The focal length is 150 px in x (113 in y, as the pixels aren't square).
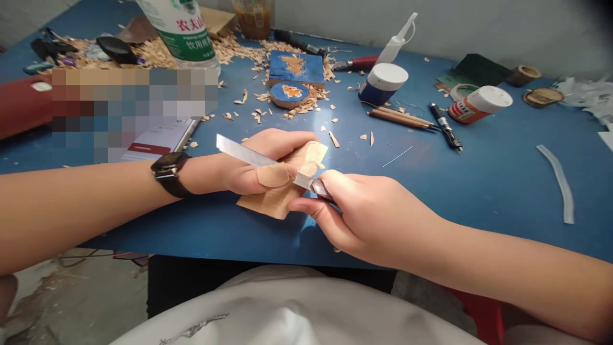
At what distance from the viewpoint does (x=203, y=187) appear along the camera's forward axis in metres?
0.140

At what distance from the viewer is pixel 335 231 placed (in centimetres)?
11.1

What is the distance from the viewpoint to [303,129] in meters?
0.243

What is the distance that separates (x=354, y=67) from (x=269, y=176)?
0.396m

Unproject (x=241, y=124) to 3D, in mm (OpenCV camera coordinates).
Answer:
(-98, -105, 234)

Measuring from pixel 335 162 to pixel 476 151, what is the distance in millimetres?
282

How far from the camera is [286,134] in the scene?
139 mm

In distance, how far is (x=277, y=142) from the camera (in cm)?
13.3

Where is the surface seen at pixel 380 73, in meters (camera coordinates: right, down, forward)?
(0.122, -0.215, 0.239)

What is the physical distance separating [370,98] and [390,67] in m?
0.062

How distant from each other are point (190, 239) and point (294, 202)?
148 millimetres

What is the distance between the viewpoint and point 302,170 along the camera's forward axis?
12.6 cm

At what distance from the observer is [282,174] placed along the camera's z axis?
9.4 centimetres

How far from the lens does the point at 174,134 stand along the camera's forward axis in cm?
20.0

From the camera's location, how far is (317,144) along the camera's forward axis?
143 mm

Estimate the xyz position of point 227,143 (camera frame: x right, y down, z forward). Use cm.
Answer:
(-5.2, -2.8, 10.2)

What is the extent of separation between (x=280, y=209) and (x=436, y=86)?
0.485 m
